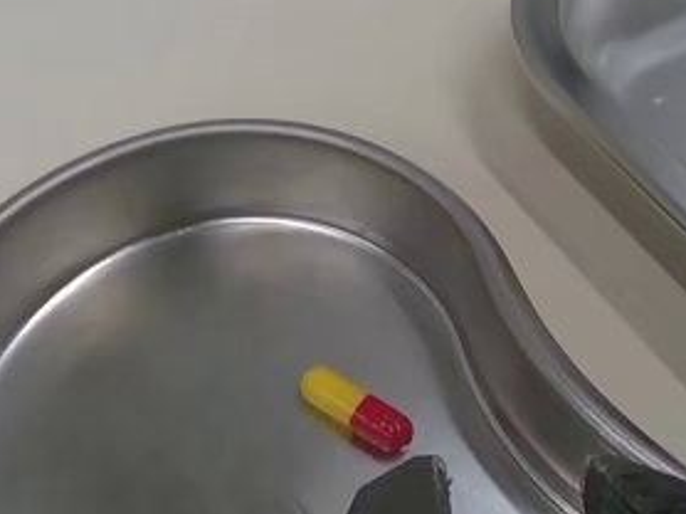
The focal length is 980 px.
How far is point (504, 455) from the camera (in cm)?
17.1
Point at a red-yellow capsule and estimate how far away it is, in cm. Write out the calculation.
Position in the image: (368, 418)
Edges: (305, 377), (408, 446)
Span in pixels = √((408 - 305)² + (446 - 377)²) = 124 px
Actual span ≈ 2.3 cm
Depth = focal length × actual span / span in pixels = 980 × 2.3 / 124 = 18.2 cm
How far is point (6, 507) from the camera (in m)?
0.17
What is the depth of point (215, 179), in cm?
19.9
